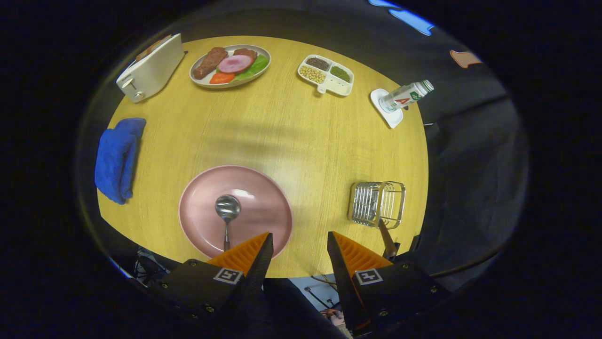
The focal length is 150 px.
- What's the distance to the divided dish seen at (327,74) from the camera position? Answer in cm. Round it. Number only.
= 34
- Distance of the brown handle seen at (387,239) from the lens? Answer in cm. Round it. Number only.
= 19
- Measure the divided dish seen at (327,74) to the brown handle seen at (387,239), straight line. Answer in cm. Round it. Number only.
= 46
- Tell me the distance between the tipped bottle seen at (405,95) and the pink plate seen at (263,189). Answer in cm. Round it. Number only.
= 46
